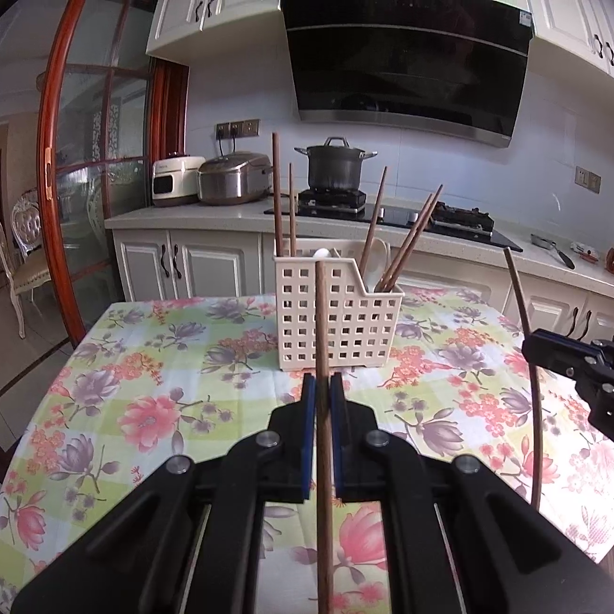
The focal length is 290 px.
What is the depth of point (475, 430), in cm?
27.7
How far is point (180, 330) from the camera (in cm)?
42.7
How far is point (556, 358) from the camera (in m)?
0.128
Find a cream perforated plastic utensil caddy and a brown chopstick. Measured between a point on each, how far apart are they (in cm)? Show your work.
Cream perforated plastic utensil caddy: pixel (362, 318), depth ≈ 33.9 cm
Brown chopstick: pixel (294, 248), depth ≈ 35.0 cm
Difference in the image plane ≈ 11.8 cm
Depth difference = 35.0 - 33.9 = 1.1 cm
Distance = √(difference in the image plane² + depth difference²) = √(11.8² + 1.1²) = 11.9 cm
